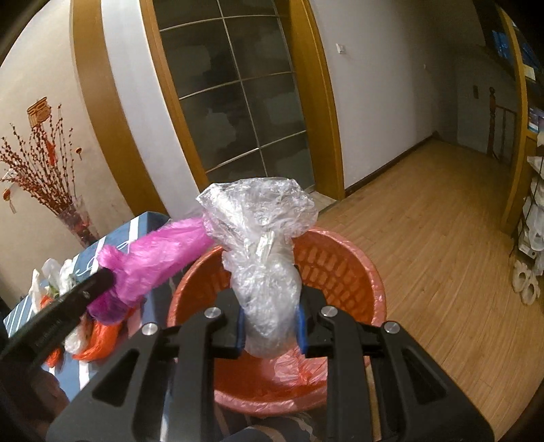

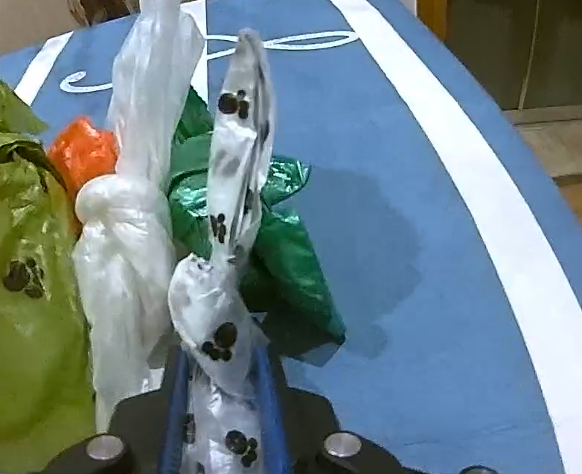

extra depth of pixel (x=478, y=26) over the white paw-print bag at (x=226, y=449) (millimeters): 1041
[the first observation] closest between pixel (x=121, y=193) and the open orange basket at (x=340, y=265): open orange basket at (x=340, y=265)
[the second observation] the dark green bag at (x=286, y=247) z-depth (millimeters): 121
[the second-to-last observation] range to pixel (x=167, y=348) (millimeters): 61
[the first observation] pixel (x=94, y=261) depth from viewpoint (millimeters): 385
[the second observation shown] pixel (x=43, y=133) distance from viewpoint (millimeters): 247
